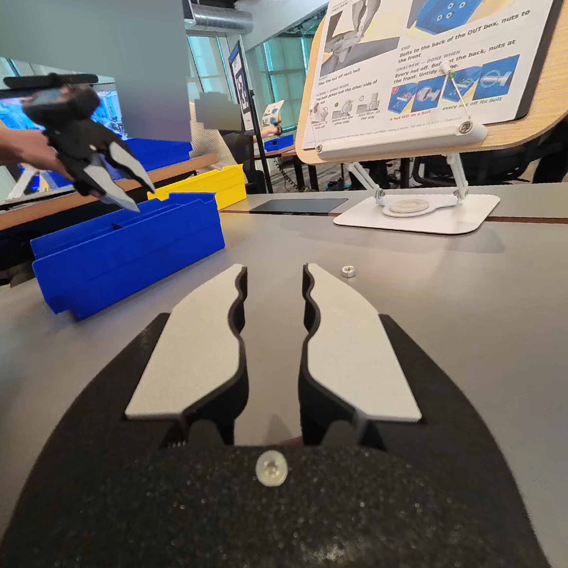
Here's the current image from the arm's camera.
Of the spot at (565, 222) and the spot at (258, 186), the lower depth value goes to the spot at (565, 222).
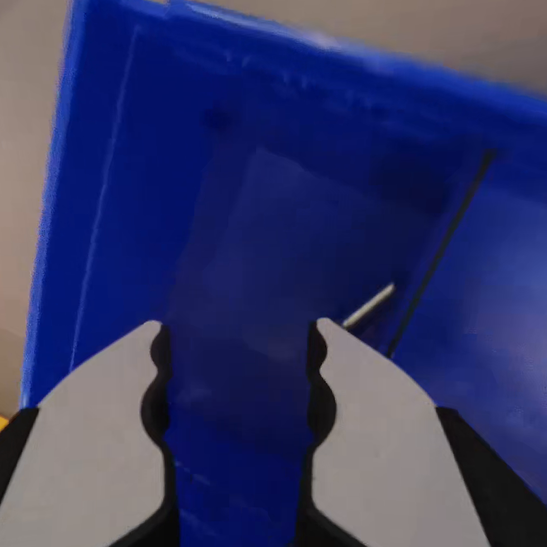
Of the spot at (360, 471) and the spot at (221, 80), the lower depth value goes to the spot at (360, 471).
